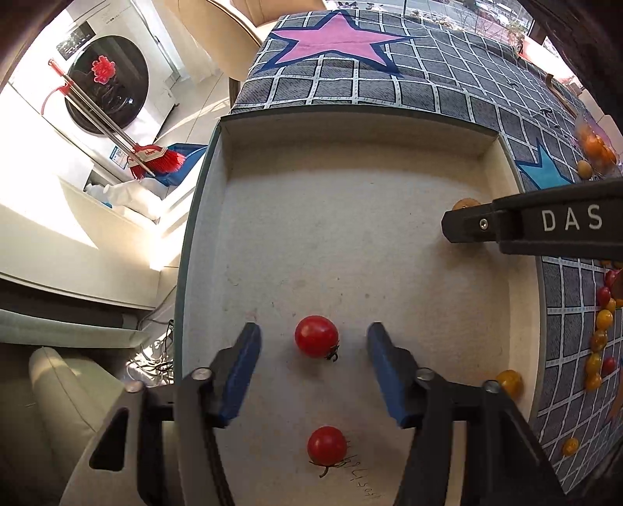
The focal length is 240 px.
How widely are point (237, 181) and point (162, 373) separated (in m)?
0.84

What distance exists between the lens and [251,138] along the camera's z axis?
0.516 feet

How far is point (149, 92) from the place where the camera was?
73.4 centimetres

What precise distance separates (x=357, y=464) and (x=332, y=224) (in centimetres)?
15.5

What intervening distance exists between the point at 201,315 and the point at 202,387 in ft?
0.23

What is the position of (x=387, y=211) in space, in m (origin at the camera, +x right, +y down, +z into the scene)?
(0.047, -0.035, 0.147)

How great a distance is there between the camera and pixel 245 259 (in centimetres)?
14.7

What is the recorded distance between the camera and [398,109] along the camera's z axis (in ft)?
0.43

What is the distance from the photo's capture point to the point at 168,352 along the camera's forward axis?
0.69m

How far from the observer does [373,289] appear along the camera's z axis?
136 mm

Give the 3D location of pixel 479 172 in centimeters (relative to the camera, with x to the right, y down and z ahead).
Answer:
(13.4, -7.6, 15.0)

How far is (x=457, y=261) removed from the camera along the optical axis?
0.446ft

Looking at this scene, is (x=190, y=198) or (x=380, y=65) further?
(x=190, y=198)

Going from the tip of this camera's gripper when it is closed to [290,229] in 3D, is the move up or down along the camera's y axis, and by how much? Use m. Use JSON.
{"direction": "up", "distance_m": 0.057}

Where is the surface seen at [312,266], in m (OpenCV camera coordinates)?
(-0.001, 0.000, 0.143)

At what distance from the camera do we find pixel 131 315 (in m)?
0.69

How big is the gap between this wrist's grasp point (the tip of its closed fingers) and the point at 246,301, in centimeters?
4.4

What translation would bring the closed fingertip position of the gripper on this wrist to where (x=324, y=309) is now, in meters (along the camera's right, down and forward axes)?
(0.006, -0.010, 0.005)

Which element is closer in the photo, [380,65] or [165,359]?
[380,65]

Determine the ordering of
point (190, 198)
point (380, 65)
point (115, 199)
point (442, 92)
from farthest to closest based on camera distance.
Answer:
point (190, 198), point (115, 199), point (380, 65), point (442, 92)

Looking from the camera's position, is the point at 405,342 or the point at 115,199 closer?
the point at 405,342

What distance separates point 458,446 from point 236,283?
18.9cm

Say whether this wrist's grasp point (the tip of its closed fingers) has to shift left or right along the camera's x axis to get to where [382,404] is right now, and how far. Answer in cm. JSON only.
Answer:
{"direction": "right", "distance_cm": 4.0}

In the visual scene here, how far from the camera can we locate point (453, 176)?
15.0 centimetres

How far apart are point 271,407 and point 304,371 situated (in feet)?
0.10

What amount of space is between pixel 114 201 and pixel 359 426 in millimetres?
958

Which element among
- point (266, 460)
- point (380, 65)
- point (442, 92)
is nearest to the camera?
point (266, 460)
